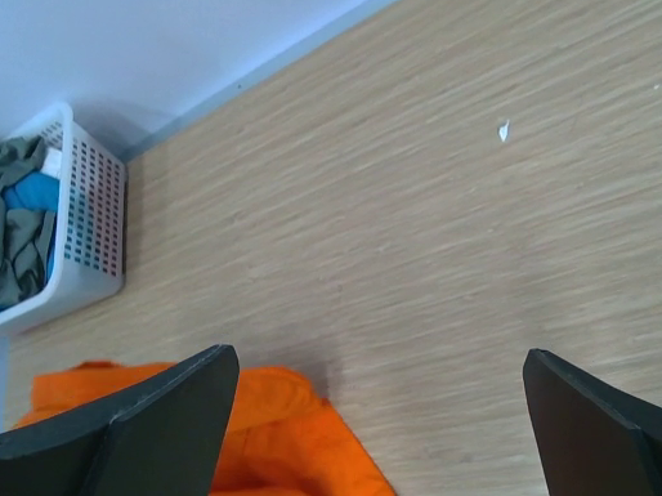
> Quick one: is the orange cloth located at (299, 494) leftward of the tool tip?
yes
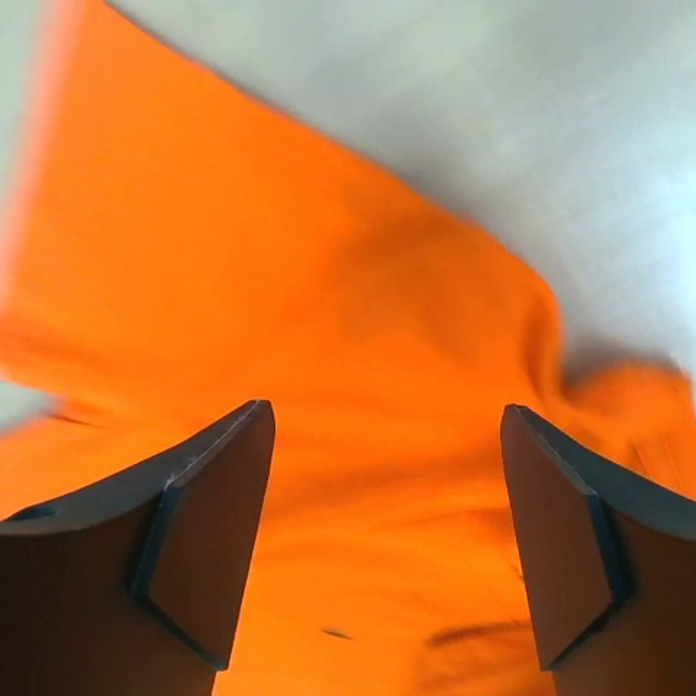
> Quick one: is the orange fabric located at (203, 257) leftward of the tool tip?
yes
